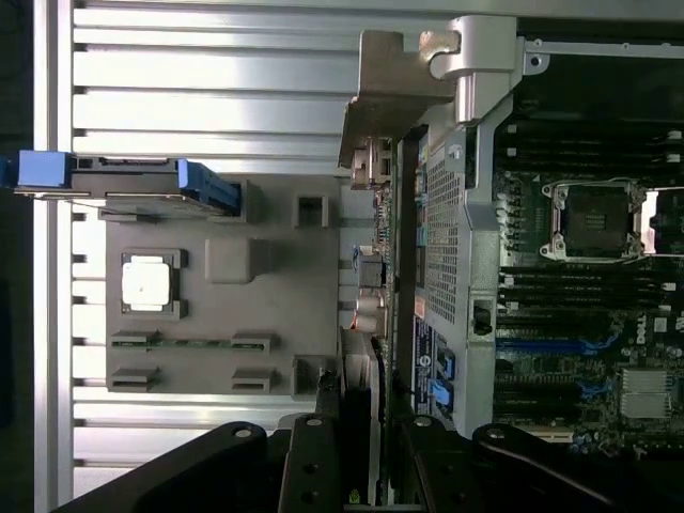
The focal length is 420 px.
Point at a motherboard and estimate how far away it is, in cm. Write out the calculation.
Position in the image: (588, 198)
Edges: (588, 122), (588, 453)
Span in pixels = 453 − 122 = 331 px
Actual span ≈ 30.7 cm
Distance from the camera = focal length × actual span / span in pixels = 420 × 30.7 / 331 = 39.0 cm
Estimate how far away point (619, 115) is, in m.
0.37
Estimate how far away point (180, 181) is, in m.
0.23
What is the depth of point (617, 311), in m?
0.39
